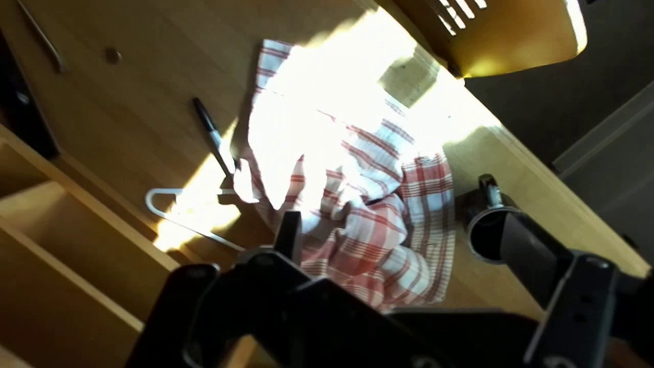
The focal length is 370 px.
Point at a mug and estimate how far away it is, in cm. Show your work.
Location: (489, 203)
Endpoints: (475, 255), (498, 186)
Size in the image = √((498 − 475)² + (255 − 186)²) = 73 px
Real size ≈ 8.7 cm
Depth = focal length × real size ÷ size in the image = 370 × 8.7 ÷ 73 = 44.1 cm
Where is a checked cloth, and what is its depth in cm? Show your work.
Location: (334, 164)
Endpoints: (248, 127), (454, 241)
Size in the image = √((454 − 248)² + (241 − 127)²) = 235 px
Real size ≈ 32.2 cm
Depth = focal length × real size ÷ size in the image = 370 × 32.2 ÷ 235 = 50.7 cm
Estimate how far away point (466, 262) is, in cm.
54.7
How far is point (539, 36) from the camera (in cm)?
45.2
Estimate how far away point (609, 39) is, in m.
1.061
